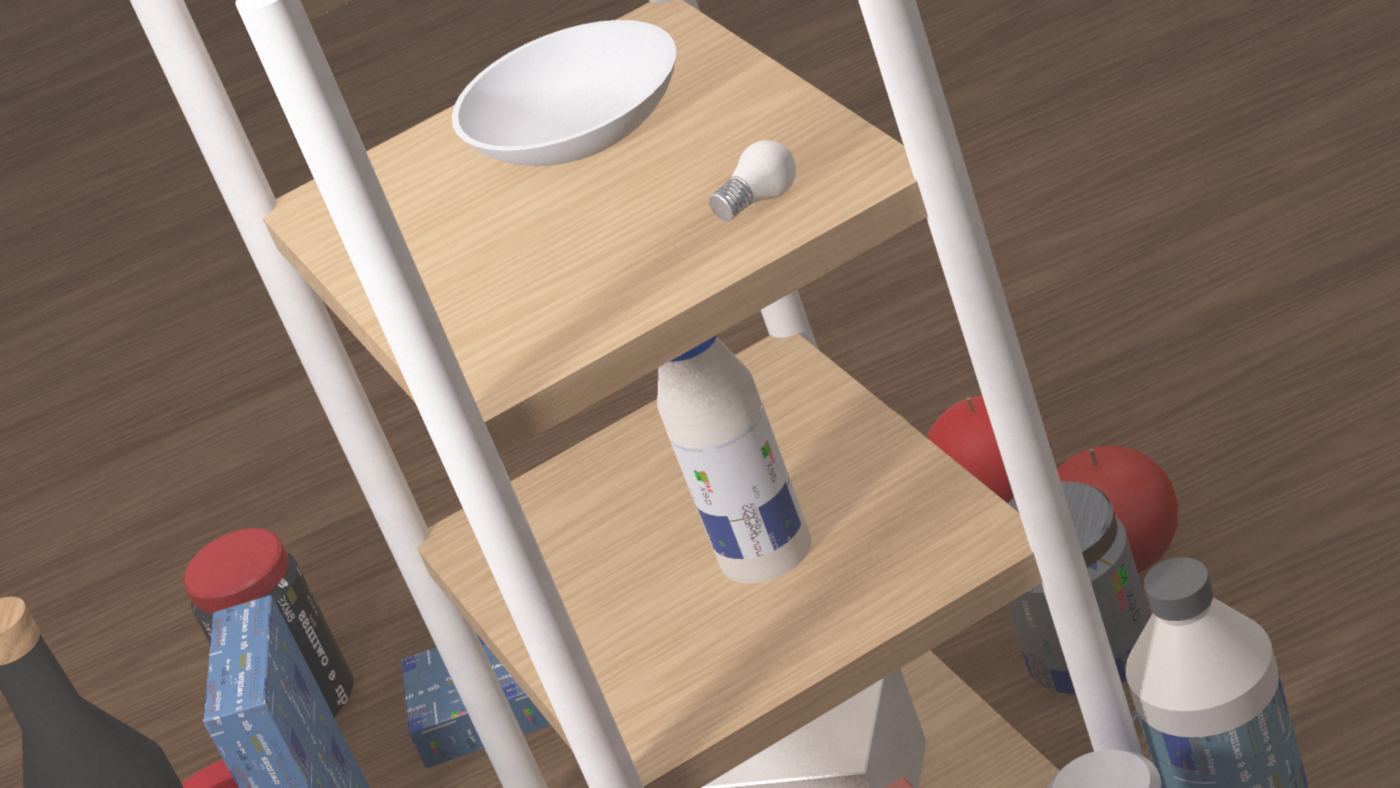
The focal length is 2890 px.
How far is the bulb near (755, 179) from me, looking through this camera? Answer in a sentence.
The distance from the camera to the bulb near (755, 179) is 120 centimetres.
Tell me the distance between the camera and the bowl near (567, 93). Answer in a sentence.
The distance from the camera to the bowl near (567, 93) is 134 centimetres.
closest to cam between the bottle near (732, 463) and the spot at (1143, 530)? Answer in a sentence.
Comparing how far the bottle near (732, 463) and the spot at (1143, 530) are from the camera, the nearer is the bottle near (732, 463).
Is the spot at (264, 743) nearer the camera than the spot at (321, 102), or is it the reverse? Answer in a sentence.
Of the spot at (264, 743) and the spot at (321, 102), the one in front from the camera's view is the spot at (321, 102).
